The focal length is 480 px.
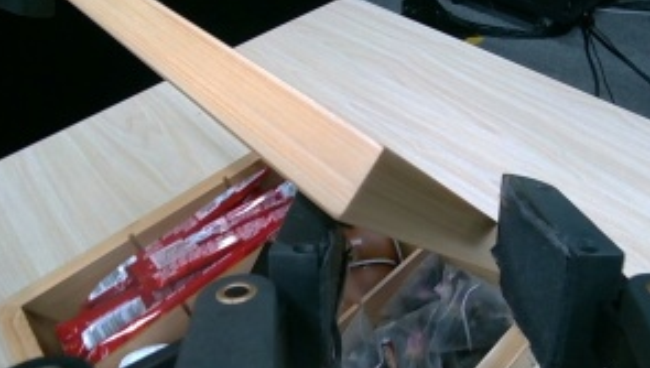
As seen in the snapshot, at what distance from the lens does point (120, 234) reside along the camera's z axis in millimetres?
322

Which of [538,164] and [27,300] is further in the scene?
[538,164]

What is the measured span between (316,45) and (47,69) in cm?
43.7

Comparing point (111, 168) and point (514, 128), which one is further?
point (111, 168)

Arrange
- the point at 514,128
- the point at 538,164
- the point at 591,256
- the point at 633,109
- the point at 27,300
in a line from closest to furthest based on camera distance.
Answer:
the point at 591,256
the point at 27,300
the point at 538,164
the point at 514,128
the point at 633,109

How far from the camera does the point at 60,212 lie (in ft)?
1.490

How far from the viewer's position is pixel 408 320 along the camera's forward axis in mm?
256

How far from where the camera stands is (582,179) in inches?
15.40

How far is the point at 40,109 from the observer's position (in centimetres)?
78.6

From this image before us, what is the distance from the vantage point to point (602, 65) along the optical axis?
4.962 feet

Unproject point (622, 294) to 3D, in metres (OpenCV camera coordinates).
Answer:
(0.042, 0.016, 0.063)

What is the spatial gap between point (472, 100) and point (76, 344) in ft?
1.303

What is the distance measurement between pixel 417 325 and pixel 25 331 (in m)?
0.213

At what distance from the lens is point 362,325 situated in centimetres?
25.9

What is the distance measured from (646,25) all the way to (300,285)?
6.806ft

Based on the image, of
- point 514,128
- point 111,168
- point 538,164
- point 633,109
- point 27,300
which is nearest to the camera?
point 27,300

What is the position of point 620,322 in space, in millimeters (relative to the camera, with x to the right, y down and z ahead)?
(41, 19, 61)

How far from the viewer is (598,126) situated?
433 mm

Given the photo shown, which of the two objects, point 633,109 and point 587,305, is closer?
point 587,305

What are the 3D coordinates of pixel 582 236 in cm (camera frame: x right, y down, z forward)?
(3.8, 0.8, 6.6)

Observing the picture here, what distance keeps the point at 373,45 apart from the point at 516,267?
53.9 centimetres

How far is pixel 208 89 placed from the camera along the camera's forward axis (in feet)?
0.273

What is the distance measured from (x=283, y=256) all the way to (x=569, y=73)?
1.700 m
